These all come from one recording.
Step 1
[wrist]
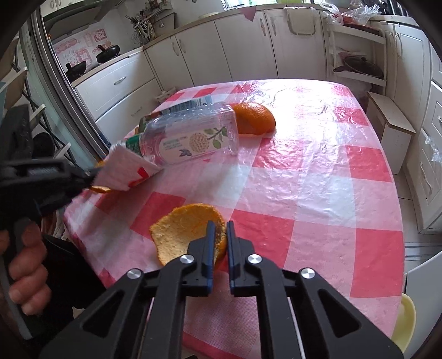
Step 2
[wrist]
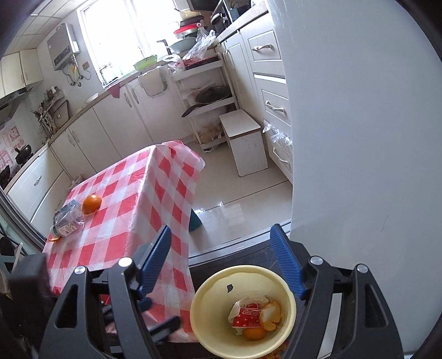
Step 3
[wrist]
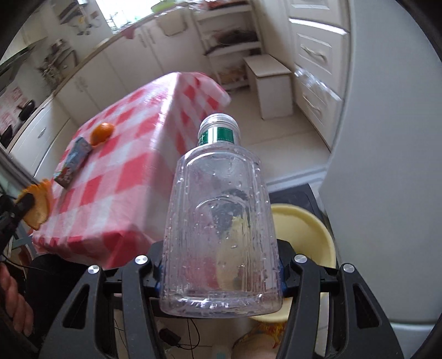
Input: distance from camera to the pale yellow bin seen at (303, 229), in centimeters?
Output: About 31 centimetres.
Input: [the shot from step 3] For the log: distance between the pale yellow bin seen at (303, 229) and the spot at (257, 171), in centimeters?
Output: About 27 centimetres.
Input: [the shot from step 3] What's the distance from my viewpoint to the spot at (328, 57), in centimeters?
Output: About 32 centimetres.
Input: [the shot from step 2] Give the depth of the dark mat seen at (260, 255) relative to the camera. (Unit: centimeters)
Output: About 60 centimetres.
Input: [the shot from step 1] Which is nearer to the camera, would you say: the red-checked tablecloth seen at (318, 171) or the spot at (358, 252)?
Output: The spot at (358, 252).
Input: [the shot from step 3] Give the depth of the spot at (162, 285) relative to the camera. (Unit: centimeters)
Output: About 7 centimetres.
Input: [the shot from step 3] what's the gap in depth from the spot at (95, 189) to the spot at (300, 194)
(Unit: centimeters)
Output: About 35 centimetres.
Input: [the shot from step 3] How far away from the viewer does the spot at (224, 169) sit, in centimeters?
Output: About 10 centimetres.
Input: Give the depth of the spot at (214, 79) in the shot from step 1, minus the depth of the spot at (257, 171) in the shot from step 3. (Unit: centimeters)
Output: 110 centimetres.
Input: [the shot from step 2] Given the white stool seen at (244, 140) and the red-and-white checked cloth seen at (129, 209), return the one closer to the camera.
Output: The red-and-white checked cloth.
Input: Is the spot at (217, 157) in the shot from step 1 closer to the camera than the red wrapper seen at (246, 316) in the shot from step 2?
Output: Yes.
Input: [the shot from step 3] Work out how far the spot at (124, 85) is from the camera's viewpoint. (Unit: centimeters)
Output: About 109 centimetres.
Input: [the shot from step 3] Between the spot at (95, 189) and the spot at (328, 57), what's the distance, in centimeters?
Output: About 66 centimetres.
